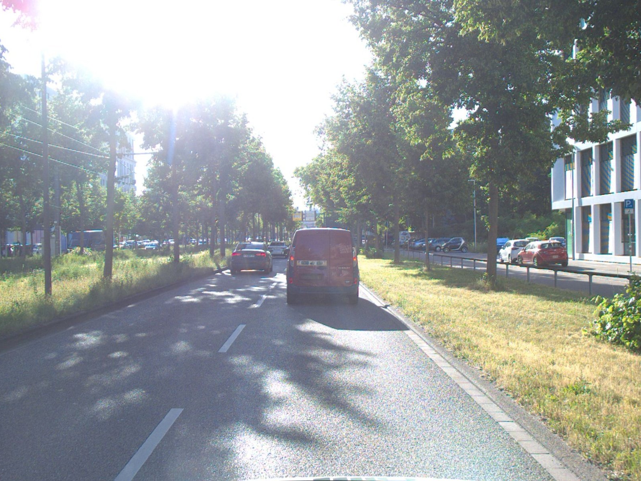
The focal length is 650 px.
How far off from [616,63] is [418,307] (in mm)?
5942

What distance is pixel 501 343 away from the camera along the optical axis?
29.2ft

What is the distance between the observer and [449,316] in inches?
465

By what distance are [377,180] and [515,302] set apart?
70.8ft

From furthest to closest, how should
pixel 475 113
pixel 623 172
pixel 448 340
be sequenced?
1. pixel 623 172
2. pixel 475 113
3. pixel 448 340

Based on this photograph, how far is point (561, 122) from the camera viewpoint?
19.1 m

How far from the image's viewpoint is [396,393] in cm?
655

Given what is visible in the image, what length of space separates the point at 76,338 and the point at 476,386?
20.7 feet

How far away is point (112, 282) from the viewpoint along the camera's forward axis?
15.8m

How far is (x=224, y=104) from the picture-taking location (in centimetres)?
2730

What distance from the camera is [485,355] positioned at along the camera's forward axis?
25.8 feet

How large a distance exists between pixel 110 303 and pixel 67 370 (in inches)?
261

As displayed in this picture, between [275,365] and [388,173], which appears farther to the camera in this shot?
[388,173]

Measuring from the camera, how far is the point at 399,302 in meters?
14.9

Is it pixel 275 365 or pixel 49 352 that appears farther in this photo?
pixel 49 352

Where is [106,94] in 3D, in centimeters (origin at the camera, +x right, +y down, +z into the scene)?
(-523, -341, 1591)

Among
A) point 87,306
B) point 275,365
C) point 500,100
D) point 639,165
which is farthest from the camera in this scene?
point 639,165

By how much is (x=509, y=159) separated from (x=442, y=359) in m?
8.62

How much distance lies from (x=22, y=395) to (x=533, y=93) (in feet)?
44.2

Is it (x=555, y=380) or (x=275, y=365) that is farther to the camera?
(x=275, y=365)

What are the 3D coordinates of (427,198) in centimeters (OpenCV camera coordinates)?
(457, -171, 2759)

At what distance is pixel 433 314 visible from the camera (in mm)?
12306

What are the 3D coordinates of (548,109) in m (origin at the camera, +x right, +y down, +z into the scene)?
(5.96, -3.28, 16.82)
